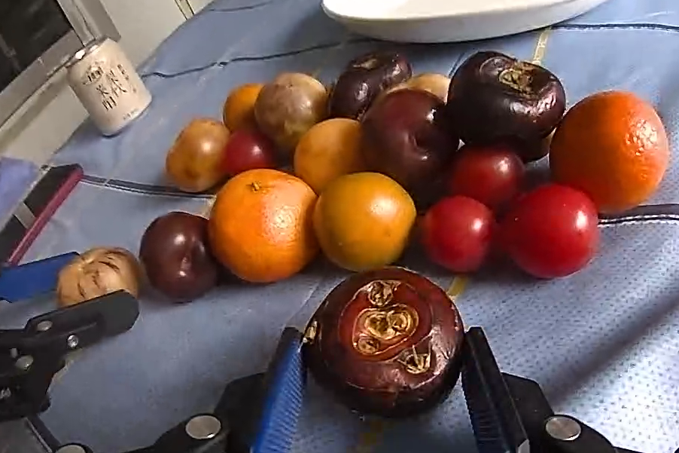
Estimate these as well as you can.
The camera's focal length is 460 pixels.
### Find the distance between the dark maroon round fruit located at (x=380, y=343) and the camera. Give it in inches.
4.3 inches from the camera.

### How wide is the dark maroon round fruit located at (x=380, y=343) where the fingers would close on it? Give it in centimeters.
3.9 centimeters, roughly.

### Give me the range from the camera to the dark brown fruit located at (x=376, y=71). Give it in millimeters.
Roughly 221 millimeters.

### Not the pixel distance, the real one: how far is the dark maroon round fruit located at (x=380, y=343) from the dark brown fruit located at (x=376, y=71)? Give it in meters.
Close to 0.153 meters.

